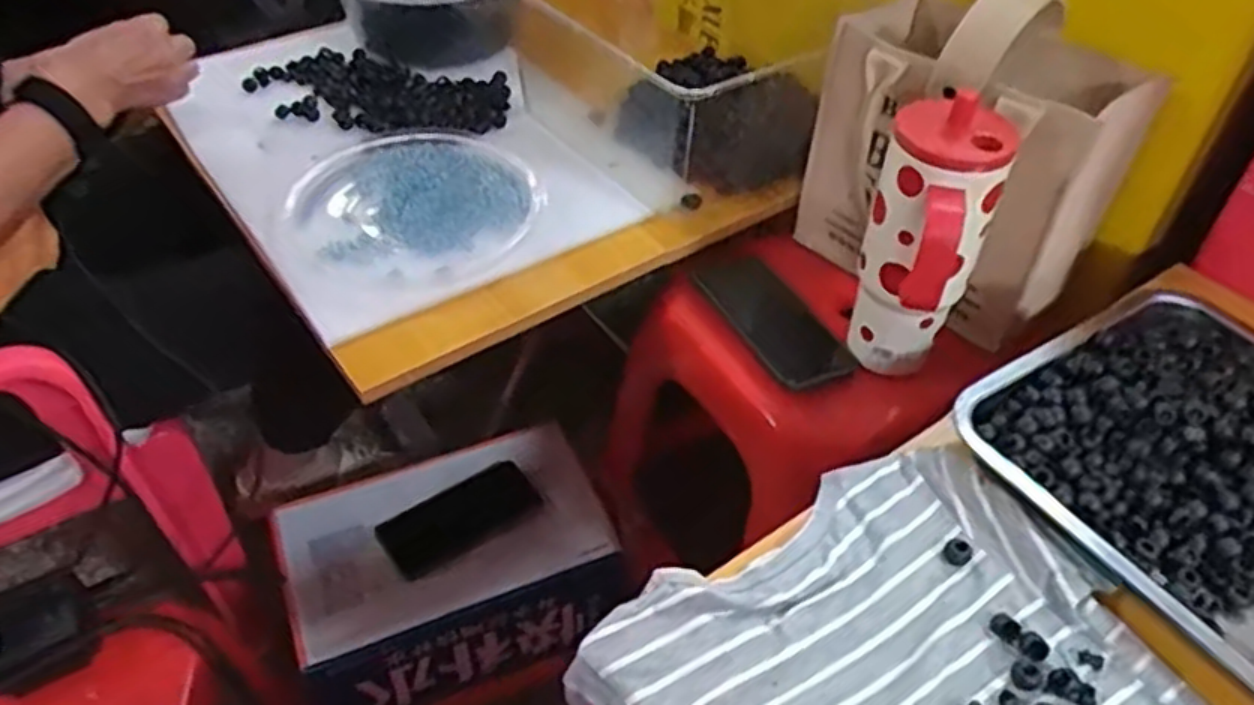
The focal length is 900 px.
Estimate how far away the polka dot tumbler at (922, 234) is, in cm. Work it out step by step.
Edges: (973, 90), (872, 372)
Physical span ≈ 22.8 cm
Span in the image = sqrt((973 - 872)^2 + (372 - 90)^2) = 300 px
Depth = focal length * physical span / span in the image = 900 * 22.8 / 300 = 68.4 cm
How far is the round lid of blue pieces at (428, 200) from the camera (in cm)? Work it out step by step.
Edges: (283, 205), (542, 205)
Physical span ≈ 23.8 cm
Span in the image = 542 - 283 = 259 px
Depth = focal length * physical span / span in the image = 900 * 23.8 / 259 = 82.7 cm
